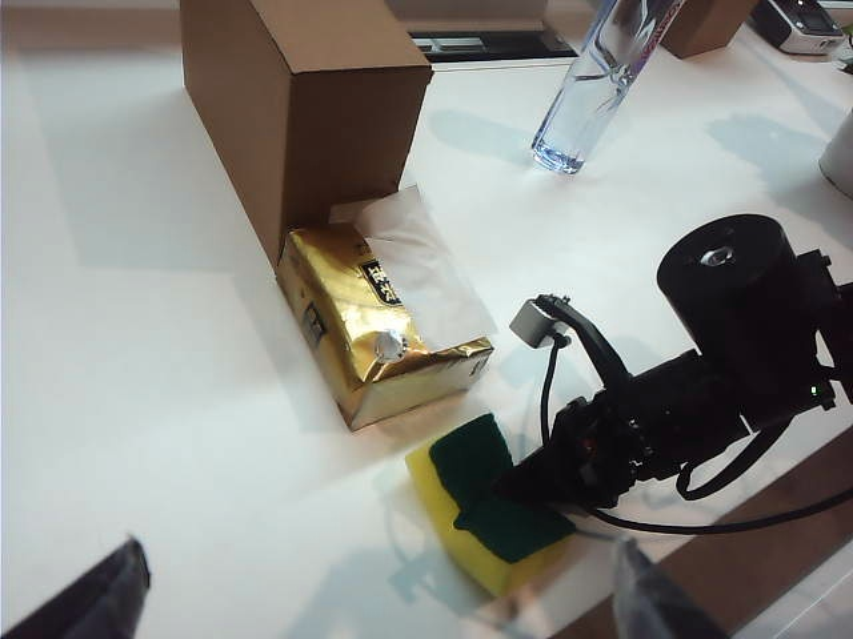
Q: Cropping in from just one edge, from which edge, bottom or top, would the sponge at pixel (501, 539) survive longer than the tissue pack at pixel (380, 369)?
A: top
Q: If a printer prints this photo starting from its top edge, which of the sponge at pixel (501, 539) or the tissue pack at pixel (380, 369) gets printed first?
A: the tissue pack
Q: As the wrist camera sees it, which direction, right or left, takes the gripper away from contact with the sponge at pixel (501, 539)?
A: left
